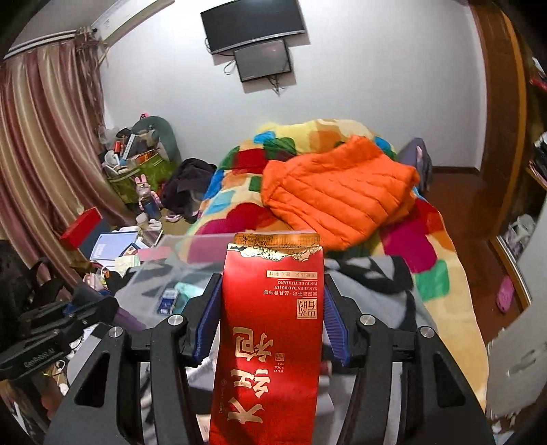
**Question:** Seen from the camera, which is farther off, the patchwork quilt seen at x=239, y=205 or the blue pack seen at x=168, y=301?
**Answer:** The patchwork quilt

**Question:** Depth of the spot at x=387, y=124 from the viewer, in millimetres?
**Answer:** Around 1406 mm

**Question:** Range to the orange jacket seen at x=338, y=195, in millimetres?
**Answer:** Around 510 mm

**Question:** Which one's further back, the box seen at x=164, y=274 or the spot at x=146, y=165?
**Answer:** The spot at x=146, y=165

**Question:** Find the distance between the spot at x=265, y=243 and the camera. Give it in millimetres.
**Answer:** Around 117 mm

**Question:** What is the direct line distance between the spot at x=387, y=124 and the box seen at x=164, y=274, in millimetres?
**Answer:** Around 1845 mm

